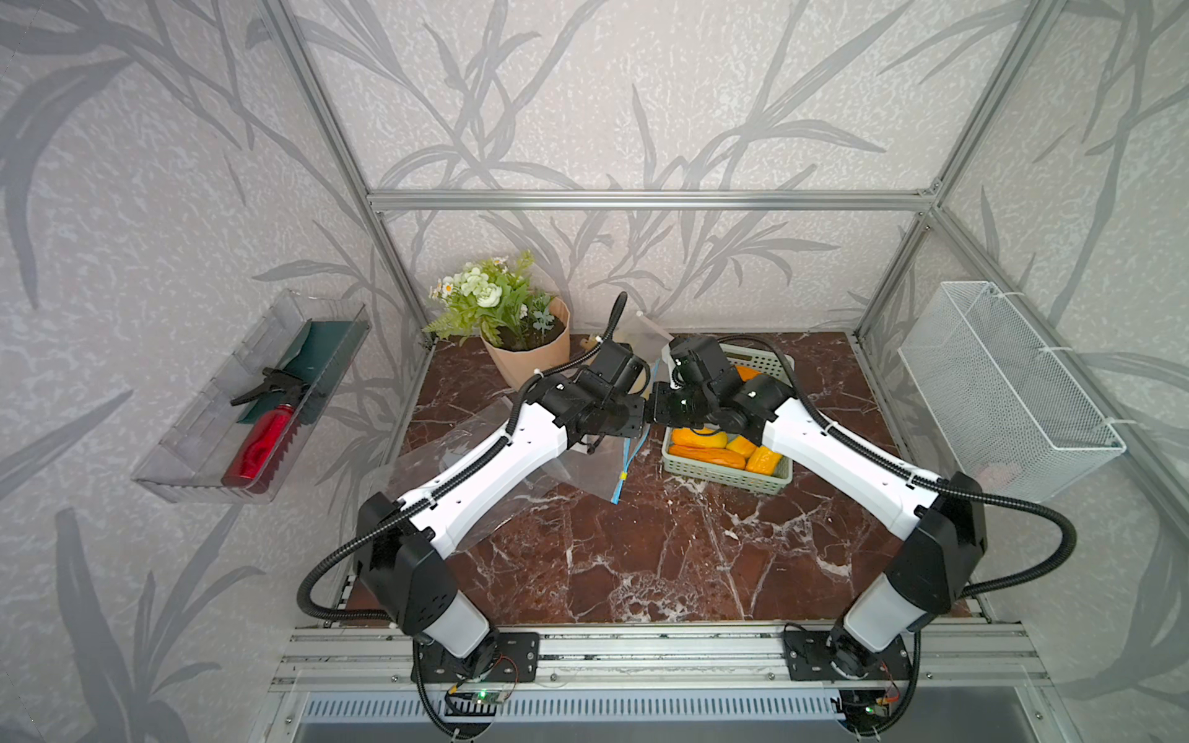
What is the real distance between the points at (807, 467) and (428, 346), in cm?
105.6
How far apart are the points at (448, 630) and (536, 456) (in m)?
0.258
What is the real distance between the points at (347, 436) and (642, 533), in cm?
63.0
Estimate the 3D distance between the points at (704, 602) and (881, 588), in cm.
34.5
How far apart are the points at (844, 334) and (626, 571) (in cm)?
85.2
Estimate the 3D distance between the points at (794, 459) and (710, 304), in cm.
72.4
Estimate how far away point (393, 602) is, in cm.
43.3
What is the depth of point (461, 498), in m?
0.451
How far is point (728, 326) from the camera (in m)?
1.268
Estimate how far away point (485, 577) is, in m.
0.836
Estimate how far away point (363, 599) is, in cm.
81.7
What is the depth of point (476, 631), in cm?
62.4
